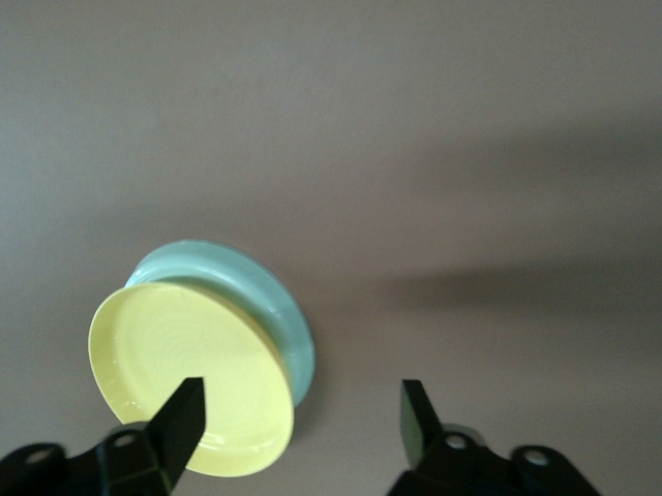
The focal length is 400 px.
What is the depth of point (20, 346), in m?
0.424
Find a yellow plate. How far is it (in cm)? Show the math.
Location: (159, 335)
Edge pixels: (98, 308), (287, 440)
Size in pixels = √((287 − 98)² + (440 − 308)²) = 231 px
Physical size ≈ 17.5 cm
Depth = focal length × physical size ÷ size in pixels = 400 × 17.5 ÷ 231 = 30.3 cm
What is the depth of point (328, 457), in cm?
35.3
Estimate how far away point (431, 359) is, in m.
0.292
